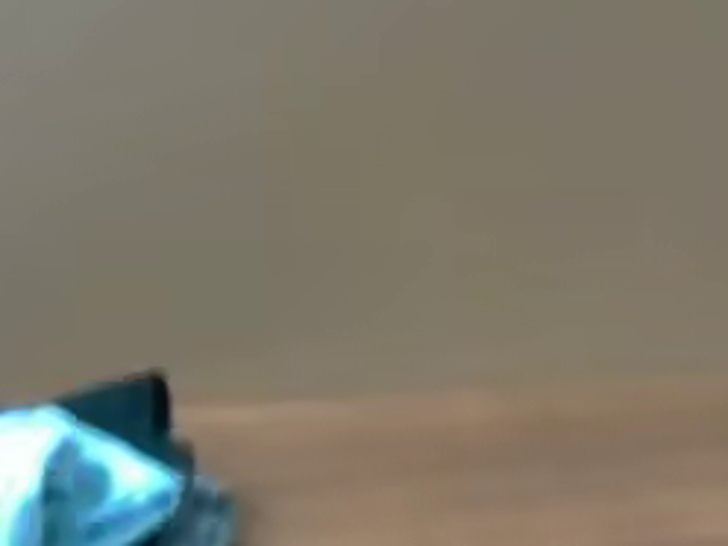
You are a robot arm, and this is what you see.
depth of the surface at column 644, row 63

~60.8 centimetres

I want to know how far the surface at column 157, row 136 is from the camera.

~61.7 centimetres

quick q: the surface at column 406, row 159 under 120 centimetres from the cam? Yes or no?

yes

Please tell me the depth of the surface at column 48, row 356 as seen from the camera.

~68.9 centimetres

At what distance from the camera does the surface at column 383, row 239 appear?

~65.8 centimetres

